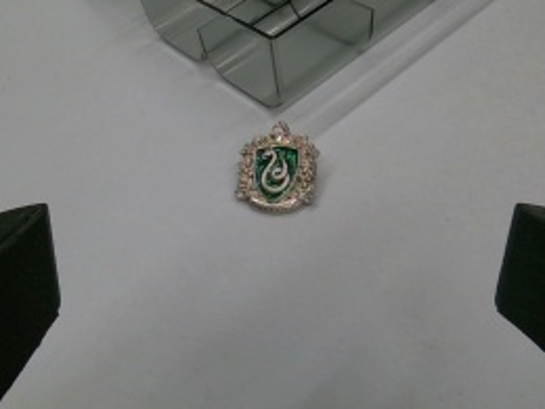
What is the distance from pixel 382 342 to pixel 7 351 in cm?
11.6

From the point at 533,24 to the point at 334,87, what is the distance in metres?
0.10

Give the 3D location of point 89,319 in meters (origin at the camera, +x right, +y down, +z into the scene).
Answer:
(-0.071, 0.044, 0.169)

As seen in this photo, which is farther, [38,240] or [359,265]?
[359,265]

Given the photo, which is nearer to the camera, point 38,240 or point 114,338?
point 38,240

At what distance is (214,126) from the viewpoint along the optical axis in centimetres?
22.4

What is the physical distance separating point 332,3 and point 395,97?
0.05 meters

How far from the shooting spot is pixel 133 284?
17.6 cm

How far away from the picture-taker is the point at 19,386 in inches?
6.14

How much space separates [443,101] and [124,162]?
15.3 centimetres

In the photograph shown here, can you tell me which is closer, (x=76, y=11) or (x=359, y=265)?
(x=359, y=265)

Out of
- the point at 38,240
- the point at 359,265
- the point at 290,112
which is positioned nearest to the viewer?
the point at 38,240

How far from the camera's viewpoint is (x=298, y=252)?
0.18 meters

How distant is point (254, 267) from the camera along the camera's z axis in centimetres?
17.5

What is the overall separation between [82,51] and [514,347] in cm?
27.8

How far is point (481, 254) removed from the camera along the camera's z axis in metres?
0.17

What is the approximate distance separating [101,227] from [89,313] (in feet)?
0.13

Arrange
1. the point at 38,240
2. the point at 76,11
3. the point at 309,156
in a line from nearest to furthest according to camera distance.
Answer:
the point at 38,240 → the point at 309,156 → the point at 76,11

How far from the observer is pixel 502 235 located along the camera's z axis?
17.1 centimetres

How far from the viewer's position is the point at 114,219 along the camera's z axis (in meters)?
0.20

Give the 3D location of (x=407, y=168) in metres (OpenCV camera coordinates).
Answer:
(0.056, -0.015, 0.194)

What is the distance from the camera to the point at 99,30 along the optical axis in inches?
11.56

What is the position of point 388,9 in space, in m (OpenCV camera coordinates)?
(0.057, -0.097, 0.231)
